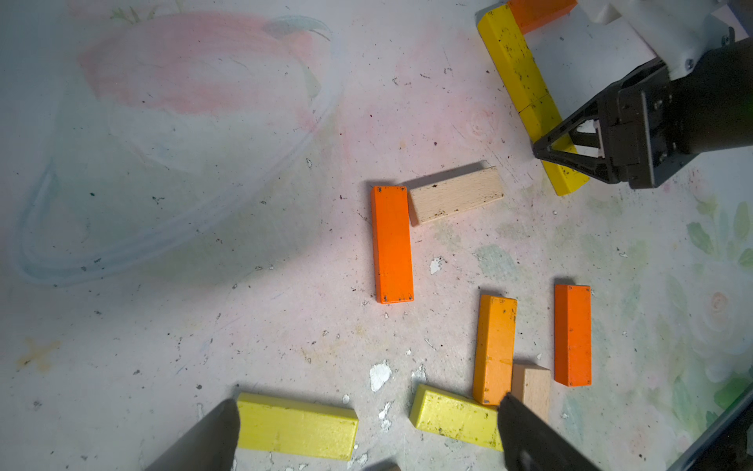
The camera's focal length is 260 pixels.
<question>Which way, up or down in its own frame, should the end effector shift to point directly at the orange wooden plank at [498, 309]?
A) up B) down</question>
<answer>B</answer>
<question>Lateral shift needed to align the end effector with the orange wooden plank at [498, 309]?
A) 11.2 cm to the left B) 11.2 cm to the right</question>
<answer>B</answer>
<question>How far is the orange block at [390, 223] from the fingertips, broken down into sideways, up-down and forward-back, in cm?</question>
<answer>1.7 cm to the right, 0.9 cm up, 13.6 cm forward</answer>
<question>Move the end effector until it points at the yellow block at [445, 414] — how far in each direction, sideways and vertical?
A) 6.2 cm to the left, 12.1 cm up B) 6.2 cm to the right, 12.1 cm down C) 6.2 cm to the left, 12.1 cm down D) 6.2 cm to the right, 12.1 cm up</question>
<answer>B</answer>
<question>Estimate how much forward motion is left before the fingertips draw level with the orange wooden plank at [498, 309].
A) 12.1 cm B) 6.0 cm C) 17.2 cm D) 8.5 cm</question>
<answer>A</answer>
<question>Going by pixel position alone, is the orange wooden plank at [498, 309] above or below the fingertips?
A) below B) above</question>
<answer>B</answer>
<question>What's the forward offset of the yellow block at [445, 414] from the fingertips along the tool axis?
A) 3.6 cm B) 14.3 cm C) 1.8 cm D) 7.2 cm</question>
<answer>D</answer>
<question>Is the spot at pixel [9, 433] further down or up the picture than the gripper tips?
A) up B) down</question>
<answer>B</answer>
